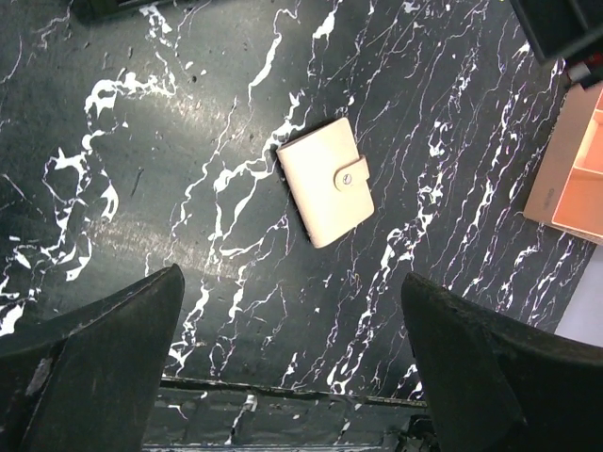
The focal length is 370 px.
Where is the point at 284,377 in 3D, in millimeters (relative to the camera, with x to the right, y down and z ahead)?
(-12, 163, 404)

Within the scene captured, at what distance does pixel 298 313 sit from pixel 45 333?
32.3cm

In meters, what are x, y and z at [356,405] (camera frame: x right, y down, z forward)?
(0.081, 0.231, 0.480)

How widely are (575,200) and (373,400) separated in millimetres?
415

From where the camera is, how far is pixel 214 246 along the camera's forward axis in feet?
1.065

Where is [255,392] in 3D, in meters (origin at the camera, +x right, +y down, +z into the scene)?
(-0.042, 0.175, 0.394)

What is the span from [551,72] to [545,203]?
180mm

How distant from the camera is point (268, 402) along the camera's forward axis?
0.407m

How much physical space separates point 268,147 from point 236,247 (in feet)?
0.308

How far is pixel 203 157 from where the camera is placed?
299mm

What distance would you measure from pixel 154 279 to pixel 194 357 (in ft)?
0.803

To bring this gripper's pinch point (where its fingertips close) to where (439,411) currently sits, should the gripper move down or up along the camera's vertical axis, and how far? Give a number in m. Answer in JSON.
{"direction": "down", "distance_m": 0.035}

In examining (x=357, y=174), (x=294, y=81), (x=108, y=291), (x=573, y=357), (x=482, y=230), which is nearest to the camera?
(x=573, y=357)

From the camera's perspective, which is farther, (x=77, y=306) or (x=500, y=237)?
(x=500, y=237)

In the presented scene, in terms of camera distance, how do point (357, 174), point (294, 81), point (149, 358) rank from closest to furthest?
point (149, 358), point (294, 81), point (357, 174)

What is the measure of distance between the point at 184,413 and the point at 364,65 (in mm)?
379

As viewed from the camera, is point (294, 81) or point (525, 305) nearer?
point (294, 81)

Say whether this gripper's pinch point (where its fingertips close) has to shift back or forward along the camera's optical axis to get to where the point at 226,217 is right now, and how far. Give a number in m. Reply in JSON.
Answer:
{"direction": "forward", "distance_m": 0.174}

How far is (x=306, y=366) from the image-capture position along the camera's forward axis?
16.40 inches

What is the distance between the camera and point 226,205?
32.0cm

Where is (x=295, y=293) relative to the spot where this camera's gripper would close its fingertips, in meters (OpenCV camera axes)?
(0.002, 0.048, 0.232)

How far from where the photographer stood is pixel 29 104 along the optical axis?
236 millimetres

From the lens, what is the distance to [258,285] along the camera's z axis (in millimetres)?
357

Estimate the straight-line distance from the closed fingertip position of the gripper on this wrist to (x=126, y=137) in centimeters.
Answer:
19.0

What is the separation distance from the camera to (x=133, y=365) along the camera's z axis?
105 millimetres

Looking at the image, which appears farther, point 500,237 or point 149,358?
point 500,237

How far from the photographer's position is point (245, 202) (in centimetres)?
32.8
